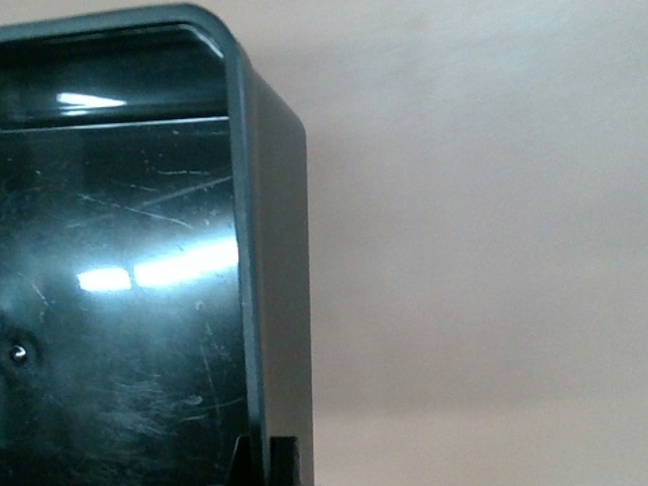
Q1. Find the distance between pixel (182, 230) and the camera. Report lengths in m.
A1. About 0.232 m

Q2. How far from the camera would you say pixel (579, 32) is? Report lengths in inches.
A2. About 12.3 in

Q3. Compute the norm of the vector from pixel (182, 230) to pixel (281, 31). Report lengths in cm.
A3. About 14.8 cm

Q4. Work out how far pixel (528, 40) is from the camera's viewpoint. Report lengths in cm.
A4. About 31.4 cm

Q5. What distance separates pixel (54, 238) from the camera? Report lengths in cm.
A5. About 24.0 cm

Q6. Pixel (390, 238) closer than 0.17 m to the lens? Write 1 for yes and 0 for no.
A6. 0

